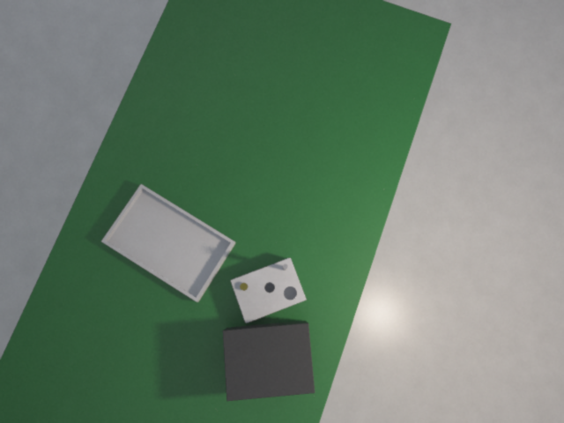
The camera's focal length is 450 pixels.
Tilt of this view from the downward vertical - 11 deg
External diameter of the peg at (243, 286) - 14 millimeters
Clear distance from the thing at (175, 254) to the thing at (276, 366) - 71 millimeters
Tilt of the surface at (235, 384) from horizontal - 0 deg
